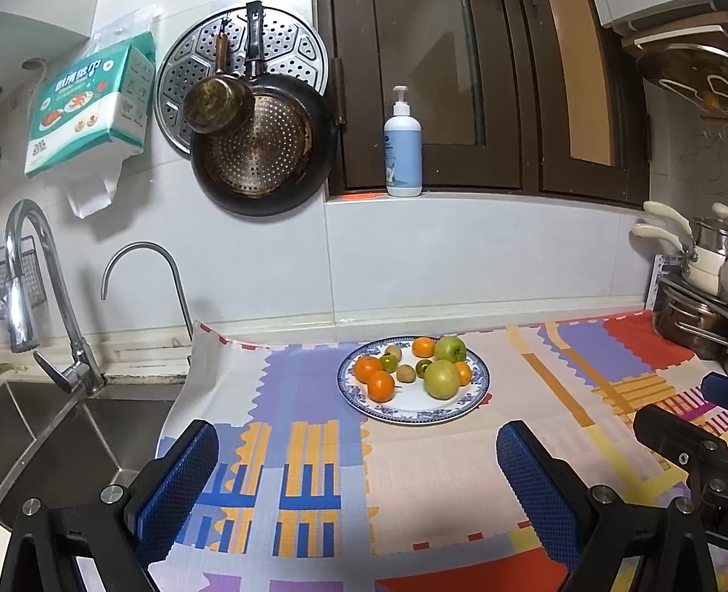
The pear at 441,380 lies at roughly 412 mm from the camera.
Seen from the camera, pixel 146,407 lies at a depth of 457 mm.
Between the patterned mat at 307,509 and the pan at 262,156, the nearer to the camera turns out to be the patterned mat.
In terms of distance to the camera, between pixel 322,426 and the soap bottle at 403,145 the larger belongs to the soap bottle at 403,145.
